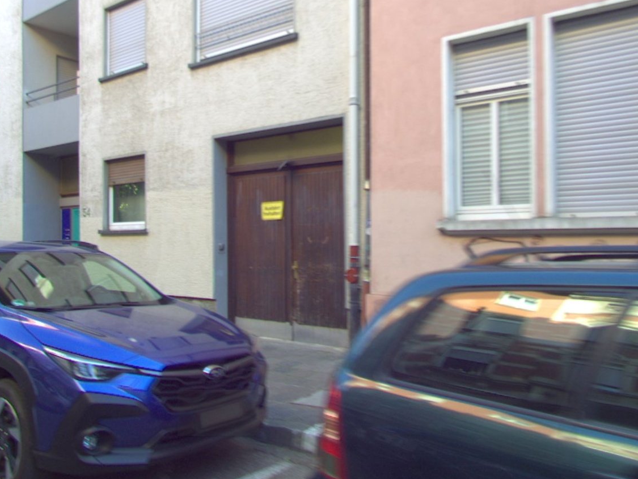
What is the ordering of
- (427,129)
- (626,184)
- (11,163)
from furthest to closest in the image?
(11,163) → (427,129) → (626,184)

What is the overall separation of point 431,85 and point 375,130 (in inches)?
32.1

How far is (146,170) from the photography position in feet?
31.5

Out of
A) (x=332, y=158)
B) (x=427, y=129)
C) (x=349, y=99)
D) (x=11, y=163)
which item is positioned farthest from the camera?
(x=11, y=163)

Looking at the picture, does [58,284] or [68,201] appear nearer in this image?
[58,284]

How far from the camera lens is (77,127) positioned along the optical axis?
10699mm

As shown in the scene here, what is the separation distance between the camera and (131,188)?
10.3 m

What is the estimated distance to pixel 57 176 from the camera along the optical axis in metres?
12.6

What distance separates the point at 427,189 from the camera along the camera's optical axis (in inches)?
248

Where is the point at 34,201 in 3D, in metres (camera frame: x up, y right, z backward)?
(0.82, -6.29, -12.14)

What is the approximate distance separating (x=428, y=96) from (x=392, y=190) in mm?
1092

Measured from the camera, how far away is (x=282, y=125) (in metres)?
8.00

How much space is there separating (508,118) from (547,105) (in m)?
0.53

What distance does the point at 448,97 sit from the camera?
614cm

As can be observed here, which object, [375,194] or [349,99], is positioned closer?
[375,194]

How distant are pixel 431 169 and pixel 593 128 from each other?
1588 mm

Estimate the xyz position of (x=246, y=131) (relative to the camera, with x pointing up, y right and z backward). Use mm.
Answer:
(1579, -1107, -8441)

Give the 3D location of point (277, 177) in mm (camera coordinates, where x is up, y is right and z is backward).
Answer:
(883, -618, -8186)

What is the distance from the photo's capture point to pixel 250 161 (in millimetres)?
8435

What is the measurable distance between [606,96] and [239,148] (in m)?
5.10

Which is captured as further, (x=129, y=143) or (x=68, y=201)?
(x=68, y=201)

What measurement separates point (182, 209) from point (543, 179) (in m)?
5.45

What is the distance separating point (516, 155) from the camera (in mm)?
6018
